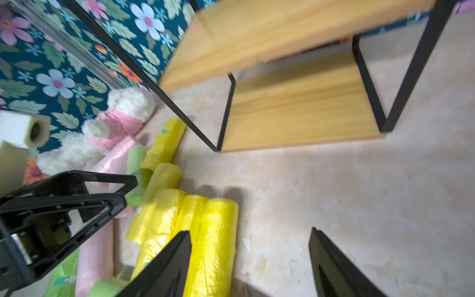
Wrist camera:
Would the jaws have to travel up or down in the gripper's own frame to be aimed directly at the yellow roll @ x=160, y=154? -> Down
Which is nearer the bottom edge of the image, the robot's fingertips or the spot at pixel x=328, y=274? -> The spot at pixel x=328, y=274
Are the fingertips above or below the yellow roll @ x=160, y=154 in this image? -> Below
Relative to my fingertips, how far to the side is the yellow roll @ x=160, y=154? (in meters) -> Left 0.193 m
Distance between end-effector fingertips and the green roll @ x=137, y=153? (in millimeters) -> ~399 mm
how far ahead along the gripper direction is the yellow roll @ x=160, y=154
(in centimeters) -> ~26.2 cm
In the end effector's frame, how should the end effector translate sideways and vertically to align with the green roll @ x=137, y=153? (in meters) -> Left 0.261 m, down 0.106 m
